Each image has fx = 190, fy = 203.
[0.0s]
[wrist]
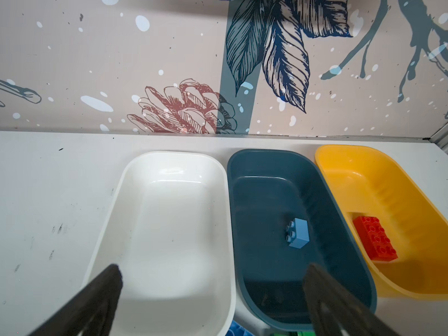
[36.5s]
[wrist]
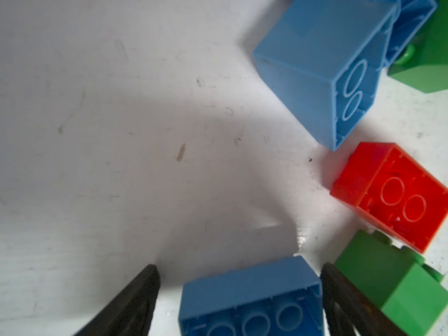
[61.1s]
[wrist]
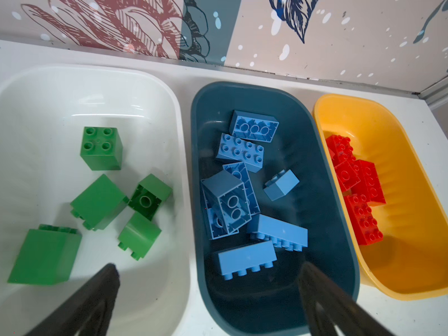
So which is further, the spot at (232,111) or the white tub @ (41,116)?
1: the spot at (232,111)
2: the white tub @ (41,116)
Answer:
1
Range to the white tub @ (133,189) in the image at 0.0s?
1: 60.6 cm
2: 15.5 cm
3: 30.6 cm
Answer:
3
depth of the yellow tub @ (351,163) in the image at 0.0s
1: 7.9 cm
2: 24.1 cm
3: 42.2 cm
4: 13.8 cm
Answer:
3
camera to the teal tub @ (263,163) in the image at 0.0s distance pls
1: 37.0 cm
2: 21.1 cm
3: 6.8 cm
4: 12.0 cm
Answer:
1
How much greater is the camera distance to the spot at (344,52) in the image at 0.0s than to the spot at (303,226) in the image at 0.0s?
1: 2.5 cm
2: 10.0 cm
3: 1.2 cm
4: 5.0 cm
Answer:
2
